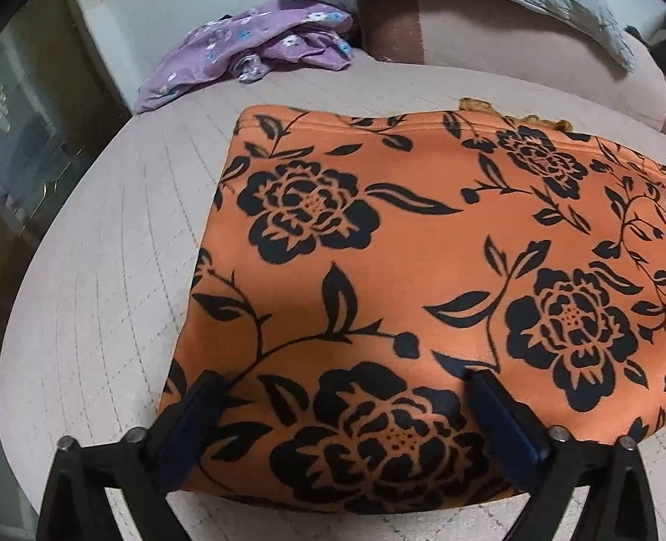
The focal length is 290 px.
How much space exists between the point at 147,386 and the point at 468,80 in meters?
0.52

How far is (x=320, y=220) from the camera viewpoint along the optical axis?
0.487 feet

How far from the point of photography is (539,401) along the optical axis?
0.09 metres

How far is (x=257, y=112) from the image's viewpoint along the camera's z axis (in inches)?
7.30

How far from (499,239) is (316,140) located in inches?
5.30

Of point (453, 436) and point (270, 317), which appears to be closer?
point (453, 436)

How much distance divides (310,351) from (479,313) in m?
0.07

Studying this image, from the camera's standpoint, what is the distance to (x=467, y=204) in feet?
0.48

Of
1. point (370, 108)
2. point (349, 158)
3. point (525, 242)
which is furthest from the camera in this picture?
point (370, 108)

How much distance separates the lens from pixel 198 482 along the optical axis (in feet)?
0.27

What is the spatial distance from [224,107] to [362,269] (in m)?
0.36

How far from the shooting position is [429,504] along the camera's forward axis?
7.5 centimetres

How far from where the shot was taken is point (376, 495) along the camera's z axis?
77 mm

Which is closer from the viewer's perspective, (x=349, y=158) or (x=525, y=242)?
(x=525, y=242)

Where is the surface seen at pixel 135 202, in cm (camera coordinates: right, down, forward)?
(-22.6, -8.2, 26.8)

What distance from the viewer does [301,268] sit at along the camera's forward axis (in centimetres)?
13.4

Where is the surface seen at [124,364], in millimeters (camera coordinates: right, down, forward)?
(-157, 66, 165)

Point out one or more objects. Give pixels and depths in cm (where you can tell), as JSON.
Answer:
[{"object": "bed", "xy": [88, 297]}, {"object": "crumpled purple floral garment", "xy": [247, 52], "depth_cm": 33.7}]
